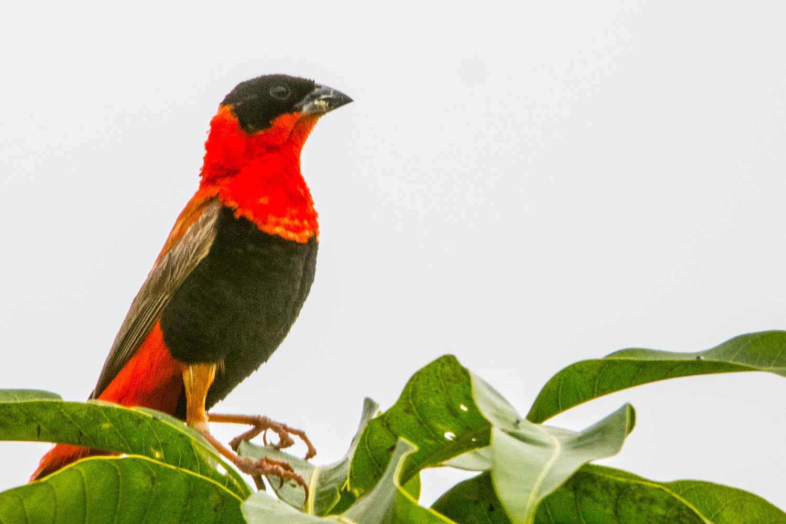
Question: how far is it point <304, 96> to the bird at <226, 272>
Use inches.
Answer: 2.2 in.

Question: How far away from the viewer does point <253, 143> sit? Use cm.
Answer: 29.0 cm.

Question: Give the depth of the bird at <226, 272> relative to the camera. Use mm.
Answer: 270 mm.

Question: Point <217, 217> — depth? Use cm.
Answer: 27.4 cm.

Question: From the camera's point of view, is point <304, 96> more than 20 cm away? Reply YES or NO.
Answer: YES.

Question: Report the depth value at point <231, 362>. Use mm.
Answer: 273 mm.

